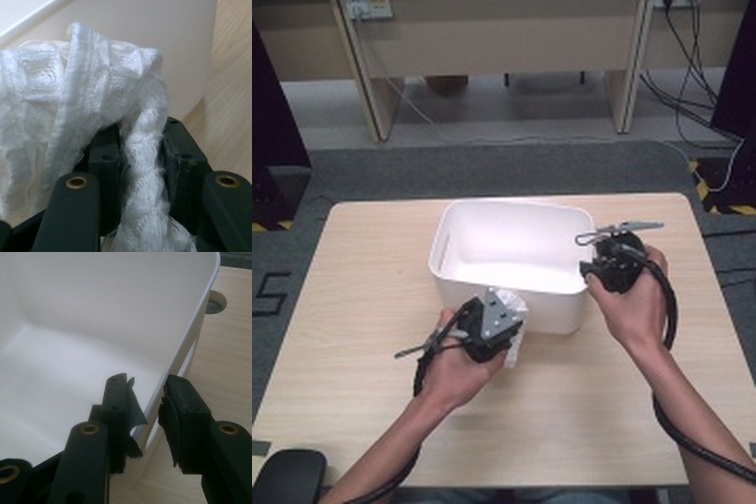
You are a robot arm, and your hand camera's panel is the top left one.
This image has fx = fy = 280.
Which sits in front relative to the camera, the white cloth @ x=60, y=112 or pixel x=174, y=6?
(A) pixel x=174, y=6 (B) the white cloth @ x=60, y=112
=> B
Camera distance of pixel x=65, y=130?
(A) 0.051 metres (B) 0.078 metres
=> B
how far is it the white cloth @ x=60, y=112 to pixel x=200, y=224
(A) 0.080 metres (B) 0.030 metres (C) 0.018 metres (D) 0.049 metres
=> D
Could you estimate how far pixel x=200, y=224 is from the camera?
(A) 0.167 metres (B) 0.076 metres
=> B
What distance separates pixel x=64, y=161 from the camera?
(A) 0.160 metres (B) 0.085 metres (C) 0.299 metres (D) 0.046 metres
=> B
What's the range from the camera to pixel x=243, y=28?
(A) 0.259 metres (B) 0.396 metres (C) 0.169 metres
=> A
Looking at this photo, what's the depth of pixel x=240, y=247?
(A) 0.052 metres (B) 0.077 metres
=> A
